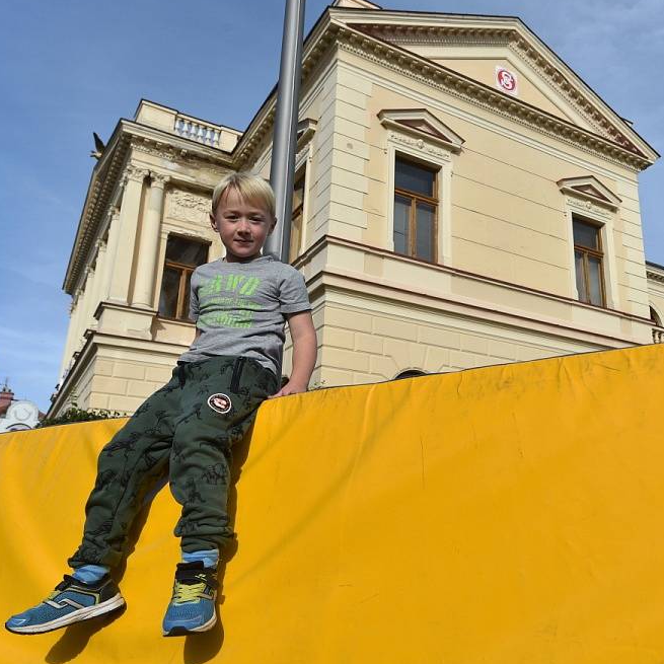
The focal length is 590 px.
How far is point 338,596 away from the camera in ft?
5.23

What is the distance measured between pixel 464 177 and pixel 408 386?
10.5m

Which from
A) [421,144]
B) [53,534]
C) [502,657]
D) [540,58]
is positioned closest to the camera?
[502,657]

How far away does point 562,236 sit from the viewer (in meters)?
12.4

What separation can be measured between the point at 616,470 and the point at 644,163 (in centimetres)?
1501

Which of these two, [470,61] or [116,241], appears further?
[116,241]

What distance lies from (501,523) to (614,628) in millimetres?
322

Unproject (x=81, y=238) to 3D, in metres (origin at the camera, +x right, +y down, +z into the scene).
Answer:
(-9.45, -3.52, 22.40)

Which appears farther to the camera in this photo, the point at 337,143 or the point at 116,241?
the point at 116,241

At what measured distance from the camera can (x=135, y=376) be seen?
1383 cm

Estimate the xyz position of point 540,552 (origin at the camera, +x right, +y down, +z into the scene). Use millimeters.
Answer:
(487, 516, 1389)

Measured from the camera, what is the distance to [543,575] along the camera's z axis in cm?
136

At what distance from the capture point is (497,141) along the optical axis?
40.3 ft

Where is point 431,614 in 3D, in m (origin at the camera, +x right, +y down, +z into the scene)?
(0.24, 0.68, 1.44)

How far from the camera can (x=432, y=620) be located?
143 centimetres

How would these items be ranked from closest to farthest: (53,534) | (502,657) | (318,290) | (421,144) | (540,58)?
(502,657) → (53,534) → (318,290) → (421,144) → (540,58)

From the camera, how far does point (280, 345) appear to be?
227cm

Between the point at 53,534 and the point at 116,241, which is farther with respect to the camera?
the point at 116,241

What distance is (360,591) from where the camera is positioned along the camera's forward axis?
5.16 feet

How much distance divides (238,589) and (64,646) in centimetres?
65

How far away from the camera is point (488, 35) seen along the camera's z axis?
12.8 m

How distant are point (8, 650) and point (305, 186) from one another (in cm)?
1006

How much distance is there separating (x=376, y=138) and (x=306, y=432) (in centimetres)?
978
